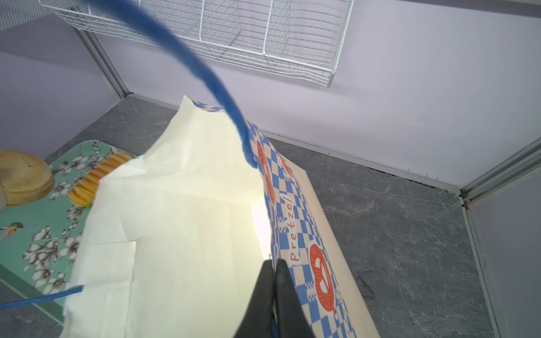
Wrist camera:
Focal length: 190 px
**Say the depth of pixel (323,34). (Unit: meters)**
0.384 m.

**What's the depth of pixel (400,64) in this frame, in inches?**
15.1 in.

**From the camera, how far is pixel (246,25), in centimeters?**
41.9 cm.

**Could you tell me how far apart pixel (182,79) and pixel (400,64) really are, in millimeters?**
588 mm.

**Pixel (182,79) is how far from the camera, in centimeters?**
59.9 cm.

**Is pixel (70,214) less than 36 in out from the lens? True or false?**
True.

